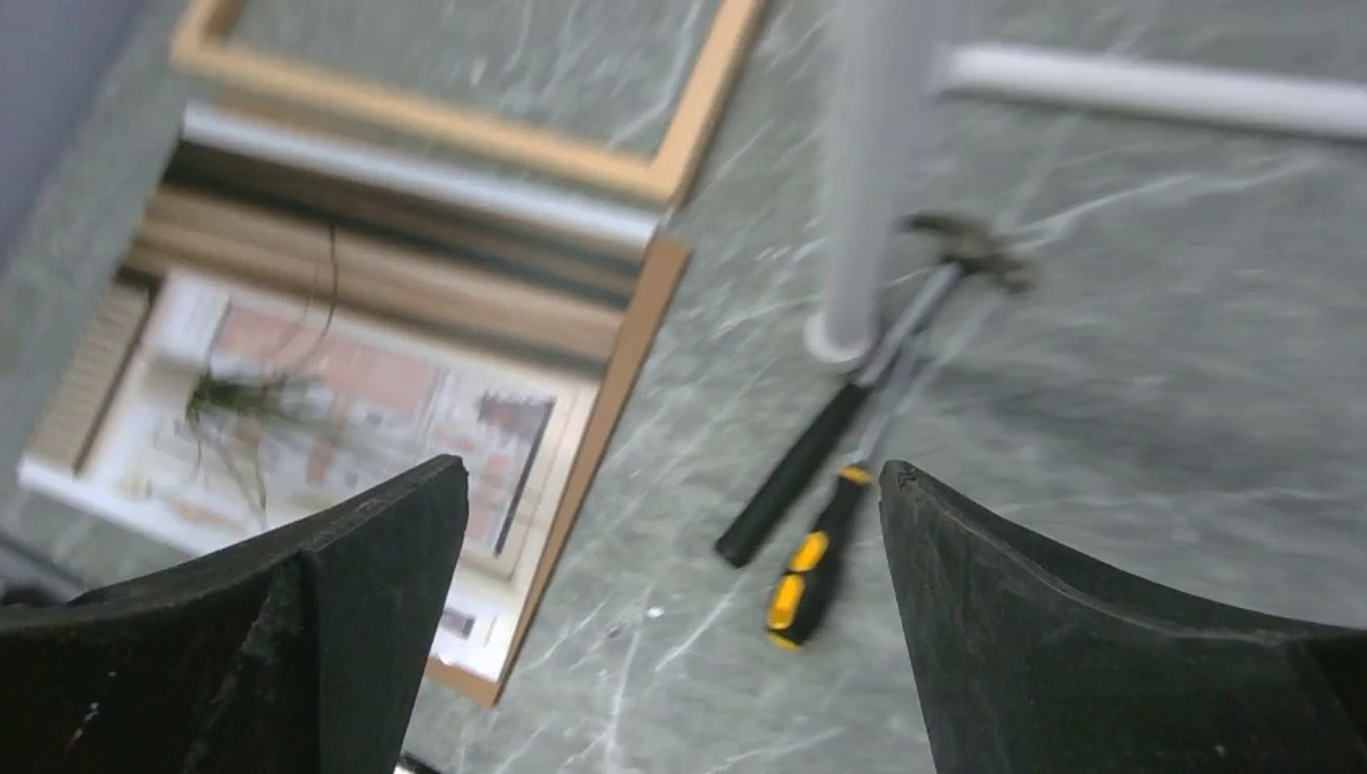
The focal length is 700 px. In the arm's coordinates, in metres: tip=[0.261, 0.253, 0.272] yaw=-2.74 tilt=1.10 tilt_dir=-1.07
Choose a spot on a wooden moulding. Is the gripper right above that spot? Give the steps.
Wooden moulding: pixel (652, 178)
Spot straight below the gripper: (777, 512)
Error right in the image ~ -0.074 m
Error up in the image ~ 0.210 m
Image right, in the arm's axes = (cos(yaw), sin(yaw)) = (cos(-2.74), sin(-2.74)) = (-0.920, -0.391)
Image up, in the arm's axes = (-sin(yaw), cos(yaw)) = (0.391, -0.920)
Move = error right * image right + error up * image up = -0.074 * (-0.920, -0.391) + 0.210 * (0.391, -0.920) = (0.150, -0.164) m
Target = tip + move = (0.261, 0.253) + (0.150, -0.164) = (0.411, 0.089) m
Distance to move = sqrt(0.150**2 + (-0.164)**2) = 0.222 m
Lined up (within 0.02 m)? 0.222 >= 0.02, so no
